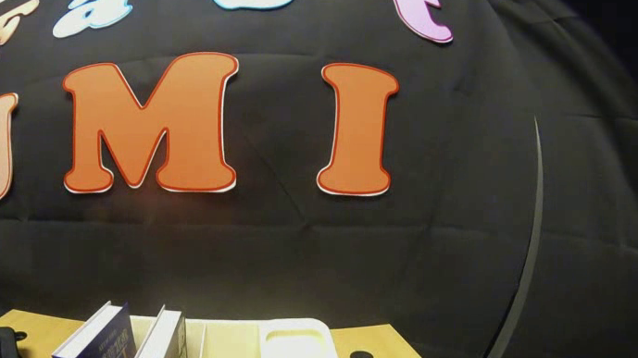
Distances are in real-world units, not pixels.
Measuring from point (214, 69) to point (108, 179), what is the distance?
318mm

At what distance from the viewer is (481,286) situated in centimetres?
74.5

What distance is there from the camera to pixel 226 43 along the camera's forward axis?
51.9 centimetres

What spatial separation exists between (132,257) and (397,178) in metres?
0.598

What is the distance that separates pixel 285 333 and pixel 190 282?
288mm

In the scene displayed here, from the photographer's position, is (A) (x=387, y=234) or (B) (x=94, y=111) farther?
(A) (x=387, y=234)

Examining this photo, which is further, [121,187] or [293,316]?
[293,316]

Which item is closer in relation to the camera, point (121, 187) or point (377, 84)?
point (121, 187)

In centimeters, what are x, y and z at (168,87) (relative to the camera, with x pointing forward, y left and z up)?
(48.7, 26.3, 21.1)

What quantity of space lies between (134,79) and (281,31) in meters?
0.310

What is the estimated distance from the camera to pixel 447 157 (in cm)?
67.1

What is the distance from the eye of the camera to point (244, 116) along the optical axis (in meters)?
0.536

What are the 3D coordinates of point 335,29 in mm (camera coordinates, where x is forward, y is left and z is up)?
(578, -65, 376)

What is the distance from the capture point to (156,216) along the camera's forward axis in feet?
1.668

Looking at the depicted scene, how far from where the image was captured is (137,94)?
0.475 metres

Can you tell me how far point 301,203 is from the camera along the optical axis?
1.911 ft

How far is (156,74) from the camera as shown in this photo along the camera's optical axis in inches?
19.05

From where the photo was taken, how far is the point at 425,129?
0.647m

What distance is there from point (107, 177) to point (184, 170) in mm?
160

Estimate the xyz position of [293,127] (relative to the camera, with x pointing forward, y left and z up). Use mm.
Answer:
(563, 45, 113)

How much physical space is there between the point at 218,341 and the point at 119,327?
0.150 m
